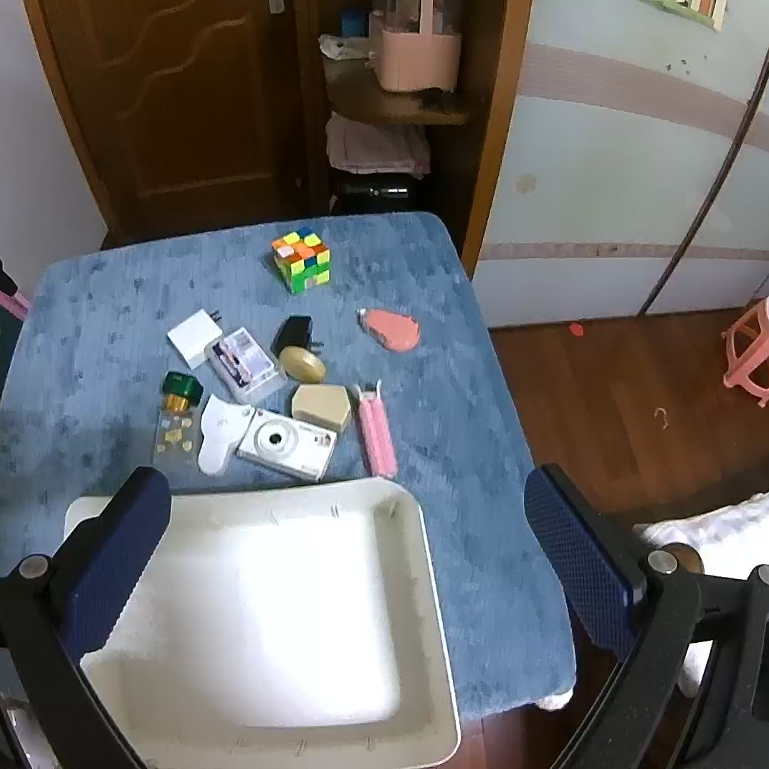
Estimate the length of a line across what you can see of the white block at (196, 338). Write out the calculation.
Real span: about 5.6 cm
Edge pixels: (178, 353), (216, 324)
Apparent span = sqrt((216 - 178)^2 + (353 - 324)^2) = 48 px
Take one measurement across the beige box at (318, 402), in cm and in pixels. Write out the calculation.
Real span: about 6.3 cm
Edge pixels: (293, 394), (351, 413)
Apparent span = sqrt((351 - 293)^2 + (413 - 394)^2) = 61 px
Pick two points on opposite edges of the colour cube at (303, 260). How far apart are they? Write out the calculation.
Real span: about 7.4 cm
Edge pixels: (293, 231), (312, 286)
Apparent span = sqrt((312 - 293)^2 + (286 - 231)^2) = 58 px
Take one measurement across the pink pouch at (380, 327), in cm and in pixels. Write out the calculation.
Real span: about 7.4 cm
Edge pixels: (358, 321), (419, 338)
Apparent span = sqrt((419 - 358)^2 + (338 - 321)^2) = 63 px
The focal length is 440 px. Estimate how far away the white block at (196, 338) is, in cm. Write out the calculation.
Depth = focal length * real span / apparent span = 440 * 5.6 / 48 = 51.3 cm
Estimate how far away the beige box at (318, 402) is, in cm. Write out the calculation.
Depth = focal length * real span / apparent span = 440 * 6.3 / 61 = 45.4 cm
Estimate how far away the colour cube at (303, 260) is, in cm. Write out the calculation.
Depth = focal length * real span / apparent span = 440 * 7.4 / 58 = 56.1 cm
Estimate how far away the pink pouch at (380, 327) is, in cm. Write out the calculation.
Depth = focal length * real span / apparent span = 440 * 7.4 / 63 = 51.7 cm
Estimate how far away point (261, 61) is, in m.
1.147
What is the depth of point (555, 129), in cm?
77.1
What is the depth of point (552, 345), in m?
1.311
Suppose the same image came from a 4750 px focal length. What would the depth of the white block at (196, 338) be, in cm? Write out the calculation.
Depth = focal length * real span / apparent span = 4750 * 5.6 / 48 = 554.2 cm
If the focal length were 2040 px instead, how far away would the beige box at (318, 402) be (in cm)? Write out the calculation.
Depth = focal length * real span / apparent span = 2040 * 6.3 / 61 = 210.7 cm
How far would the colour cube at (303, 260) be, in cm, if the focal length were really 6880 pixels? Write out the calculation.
Depth = focal length * real span / apparent span = 6880 * 7.4 / 58 = 877.8 cm
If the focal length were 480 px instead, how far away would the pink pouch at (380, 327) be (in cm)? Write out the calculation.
Depth = focal length * real span / apparent span = 480 * 7.4 / 63 = 56.4 cm
